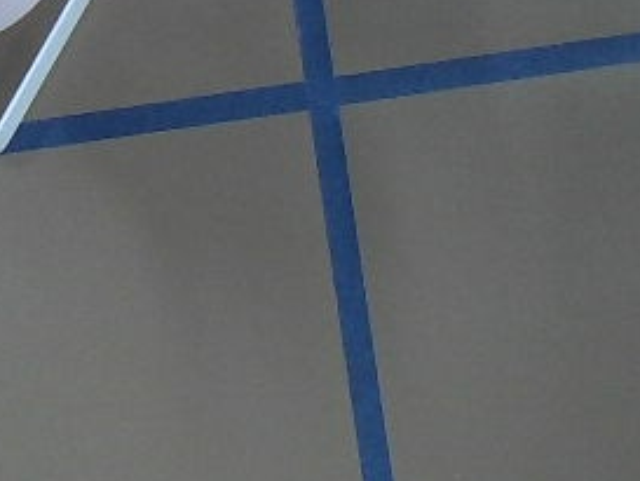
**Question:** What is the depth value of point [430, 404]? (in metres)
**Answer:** 0.364 metres

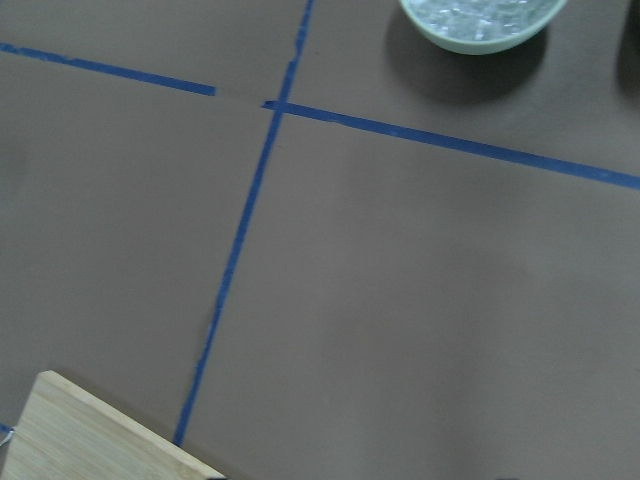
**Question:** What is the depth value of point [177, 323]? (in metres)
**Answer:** 0.446 metres

